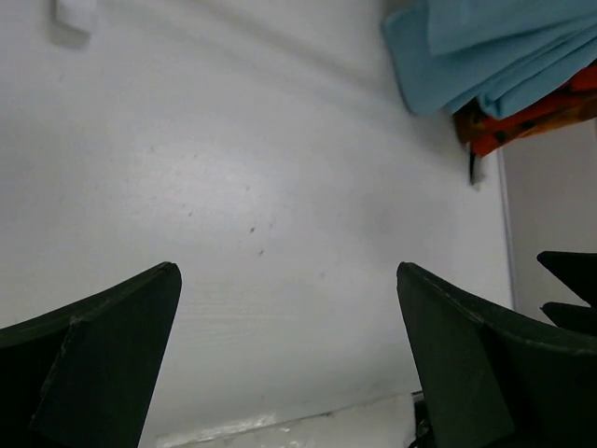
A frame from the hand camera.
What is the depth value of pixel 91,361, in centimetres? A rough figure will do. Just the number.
9
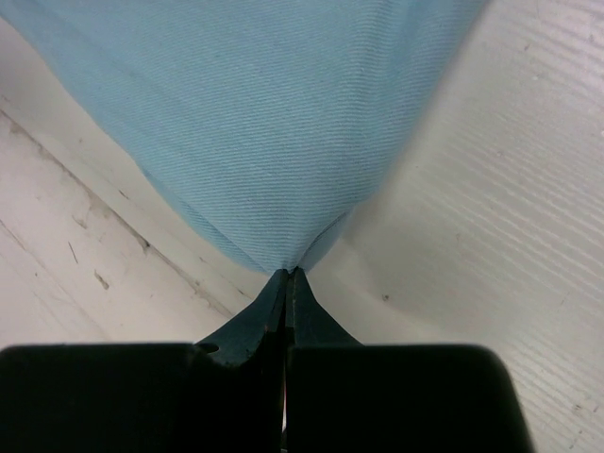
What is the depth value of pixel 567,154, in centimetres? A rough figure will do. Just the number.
14
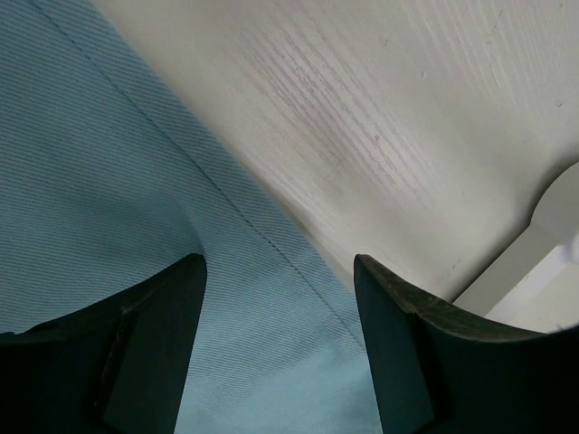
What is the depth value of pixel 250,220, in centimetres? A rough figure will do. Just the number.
15
